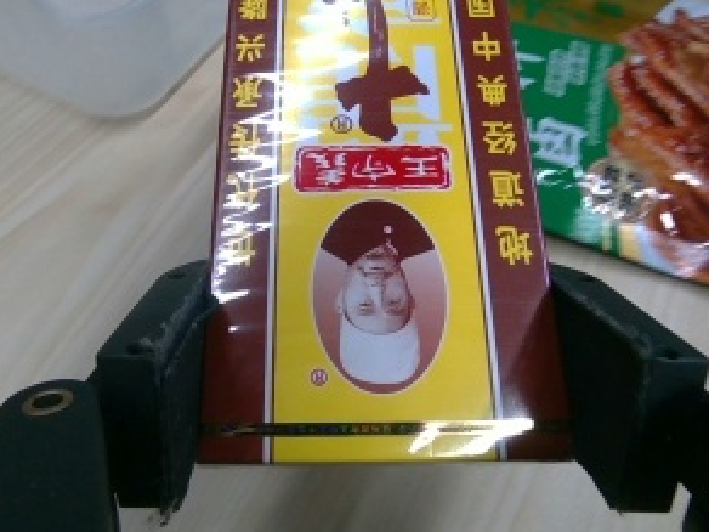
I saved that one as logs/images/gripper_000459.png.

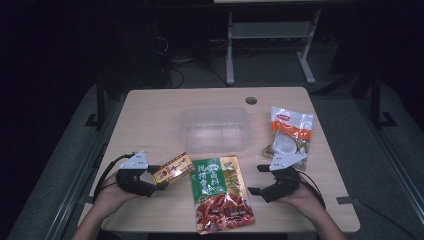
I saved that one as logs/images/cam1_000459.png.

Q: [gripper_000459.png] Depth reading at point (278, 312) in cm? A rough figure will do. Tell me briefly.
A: Roughly 8 cm.
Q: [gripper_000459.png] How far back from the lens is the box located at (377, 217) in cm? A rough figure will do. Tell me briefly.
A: Roughly 9 cm.
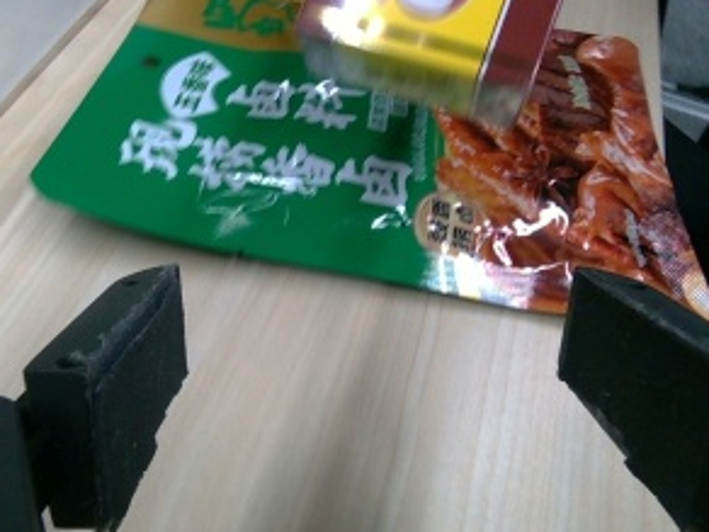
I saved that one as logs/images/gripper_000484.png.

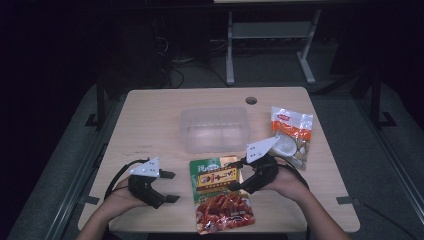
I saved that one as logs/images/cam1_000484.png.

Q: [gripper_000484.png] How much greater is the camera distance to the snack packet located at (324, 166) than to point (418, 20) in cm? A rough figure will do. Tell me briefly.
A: 6 cm, approximately.
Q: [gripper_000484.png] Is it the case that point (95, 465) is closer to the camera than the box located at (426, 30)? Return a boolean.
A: True
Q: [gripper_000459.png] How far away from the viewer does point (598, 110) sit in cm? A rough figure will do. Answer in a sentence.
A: The depth is 20 cm.
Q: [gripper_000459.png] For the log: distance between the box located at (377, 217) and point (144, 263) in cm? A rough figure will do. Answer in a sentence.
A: They're about 11 cm apart.
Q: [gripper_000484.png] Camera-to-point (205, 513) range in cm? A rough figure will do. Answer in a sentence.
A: Its depth is about 13 cm.
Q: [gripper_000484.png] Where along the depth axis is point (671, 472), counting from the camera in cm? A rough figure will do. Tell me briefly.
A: Somewhere near 7 cm.
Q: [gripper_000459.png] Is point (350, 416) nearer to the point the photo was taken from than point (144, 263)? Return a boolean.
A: True
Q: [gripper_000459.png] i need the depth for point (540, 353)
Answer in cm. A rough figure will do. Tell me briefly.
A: About 8 cm.
